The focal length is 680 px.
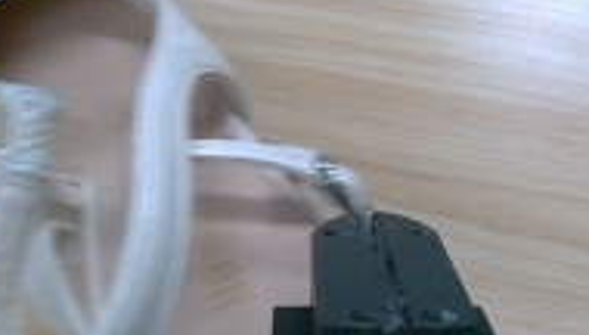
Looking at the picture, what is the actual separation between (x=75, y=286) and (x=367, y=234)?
11.3 cm

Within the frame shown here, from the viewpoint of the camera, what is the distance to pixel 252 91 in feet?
0.773

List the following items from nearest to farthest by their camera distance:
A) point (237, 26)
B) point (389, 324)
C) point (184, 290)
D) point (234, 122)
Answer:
point (389, 324) < point (184, 290) < point (234, 122) < point (237, 26)

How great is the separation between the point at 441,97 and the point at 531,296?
0.074 m

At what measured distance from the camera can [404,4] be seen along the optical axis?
25.1cm

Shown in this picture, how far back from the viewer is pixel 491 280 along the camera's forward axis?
0.188 metres

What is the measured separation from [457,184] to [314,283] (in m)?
0.128

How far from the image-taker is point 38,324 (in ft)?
0.641

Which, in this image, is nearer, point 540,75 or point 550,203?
point 550,203

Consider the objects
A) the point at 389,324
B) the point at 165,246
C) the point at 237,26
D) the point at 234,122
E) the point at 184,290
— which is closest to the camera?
the point at 389,324

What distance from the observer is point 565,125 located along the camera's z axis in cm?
21.6

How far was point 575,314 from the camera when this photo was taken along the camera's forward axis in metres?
0.180

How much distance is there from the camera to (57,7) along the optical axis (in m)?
0.222

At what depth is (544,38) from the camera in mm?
236

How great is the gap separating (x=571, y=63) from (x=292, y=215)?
109mm

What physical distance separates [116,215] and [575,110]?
0.148 m

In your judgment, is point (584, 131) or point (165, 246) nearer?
point (165, 246)

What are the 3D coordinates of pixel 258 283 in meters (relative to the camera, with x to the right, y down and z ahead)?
(-0.010, 0.034, 0.195)

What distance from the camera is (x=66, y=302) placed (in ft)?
0.628

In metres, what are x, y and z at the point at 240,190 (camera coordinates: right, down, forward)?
(-0.016, 0.007, 0.205)

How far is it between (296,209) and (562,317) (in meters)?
0.082

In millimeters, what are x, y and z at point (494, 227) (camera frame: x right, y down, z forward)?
(59, 18, 197)

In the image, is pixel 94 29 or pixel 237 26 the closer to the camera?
pixel 94 29
